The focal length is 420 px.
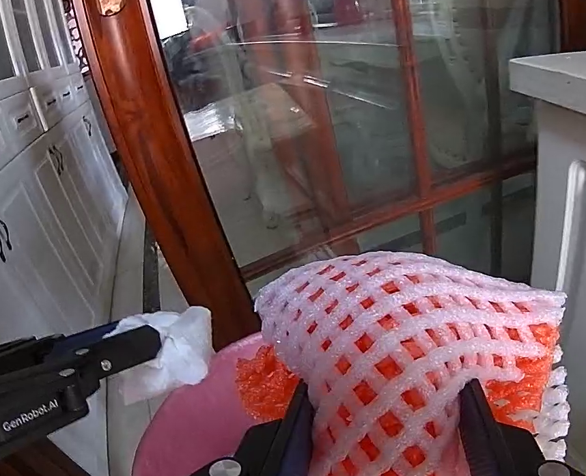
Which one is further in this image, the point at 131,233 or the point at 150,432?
the point at 131,233

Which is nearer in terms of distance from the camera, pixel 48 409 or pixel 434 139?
pixel 48 409

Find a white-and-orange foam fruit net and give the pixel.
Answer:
(410, 371)

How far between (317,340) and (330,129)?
0.474 m

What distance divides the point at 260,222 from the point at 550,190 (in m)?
0.381

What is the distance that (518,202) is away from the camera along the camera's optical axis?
0.714 metres

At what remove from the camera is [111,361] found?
185 mm

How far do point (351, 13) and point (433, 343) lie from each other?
49.2 cm

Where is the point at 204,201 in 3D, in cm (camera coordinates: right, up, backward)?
(-10.9, 4.5, -50.8)

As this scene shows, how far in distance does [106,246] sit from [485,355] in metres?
2.186

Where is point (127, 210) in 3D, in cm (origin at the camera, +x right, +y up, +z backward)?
(-114.5, 21.2, -274.4)

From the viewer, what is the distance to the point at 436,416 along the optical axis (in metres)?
0.091

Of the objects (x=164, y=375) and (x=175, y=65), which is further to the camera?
(x=175, y=65)

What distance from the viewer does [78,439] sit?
3.154 ft

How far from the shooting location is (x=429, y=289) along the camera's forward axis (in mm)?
107

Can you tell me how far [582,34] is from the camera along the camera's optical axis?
1.743 feet

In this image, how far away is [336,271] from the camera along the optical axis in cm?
12.1

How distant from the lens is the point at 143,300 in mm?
1728
